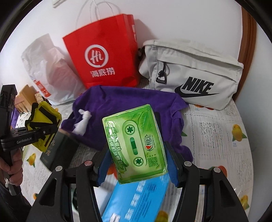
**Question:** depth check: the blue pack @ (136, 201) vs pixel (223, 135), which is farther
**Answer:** pixel (223, 135)

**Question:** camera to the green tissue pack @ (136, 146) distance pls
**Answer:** 9.7 centimeters

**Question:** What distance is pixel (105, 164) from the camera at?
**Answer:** 8.3 centimeters

